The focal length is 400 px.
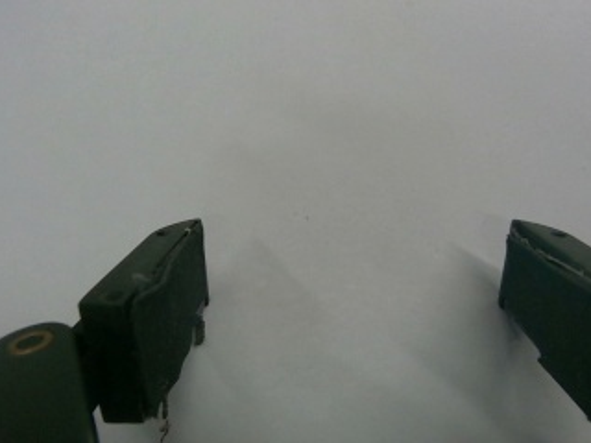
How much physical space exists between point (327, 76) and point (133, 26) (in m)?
0.082

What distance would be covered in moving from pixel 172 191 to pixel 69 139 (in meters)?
0.046

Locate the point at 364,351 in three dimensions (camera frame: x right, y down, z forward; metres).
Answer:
(0.021, 0.039, 0.117)

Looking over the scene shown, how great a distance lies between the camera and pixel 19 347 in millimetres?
63

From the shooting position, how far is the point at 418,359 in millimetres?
116

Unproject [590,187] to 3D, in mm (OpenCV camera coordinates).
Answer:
(108, -13, 140)

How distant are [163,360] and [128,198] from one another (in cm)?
8.0

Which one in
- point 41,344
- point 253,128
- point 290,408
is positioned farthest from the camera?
point 253,128

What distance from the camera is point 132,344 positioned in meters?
0.067

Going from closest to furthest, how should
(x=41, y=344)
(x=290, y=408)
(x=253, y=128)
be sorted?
(x=41, y=344) → (x=290, y=408) → (x=253, y=128)

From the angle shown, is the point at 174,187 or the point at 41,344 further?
the point at 174,187

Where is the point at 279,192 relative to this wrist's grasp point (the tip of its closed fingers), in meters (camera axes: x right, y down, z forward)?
(-0.021, -0.019, 0.029)

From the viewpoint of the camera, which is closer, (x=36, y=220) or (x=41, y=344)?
(x=41, y=344)

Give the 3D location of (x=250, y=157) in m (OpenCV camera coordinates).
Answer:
(-0.016, -0.023, 0.146)

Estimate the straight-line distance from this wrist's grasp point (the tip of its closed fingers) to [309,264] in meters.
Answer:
0.022

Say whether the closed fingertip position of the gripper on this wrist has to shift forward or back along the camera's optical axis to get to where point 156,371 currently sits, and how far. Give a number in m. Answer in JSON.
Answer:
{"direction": "back", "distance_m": 0.038}

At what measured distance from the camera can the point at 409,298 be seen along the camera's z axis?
12.4 cm

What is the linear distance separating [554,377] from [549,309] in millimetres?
14

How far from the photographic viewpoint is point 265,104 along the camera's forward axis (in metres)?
0.157

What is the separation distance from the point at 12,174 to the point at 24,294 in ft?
0.152

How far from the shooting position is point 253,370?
0.116 m

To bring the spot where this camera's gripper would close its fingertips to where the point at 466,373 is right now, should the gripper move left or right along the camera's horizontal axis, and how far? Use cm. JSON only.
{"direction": "right", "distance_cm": 3.4}

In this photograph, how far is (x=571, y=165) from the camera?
14.4cm

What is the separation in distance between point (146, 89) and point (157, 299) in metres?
0.113

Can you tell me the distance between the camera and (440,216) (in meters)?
0.137

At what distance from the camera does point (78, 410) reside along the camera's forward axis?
5.2cm
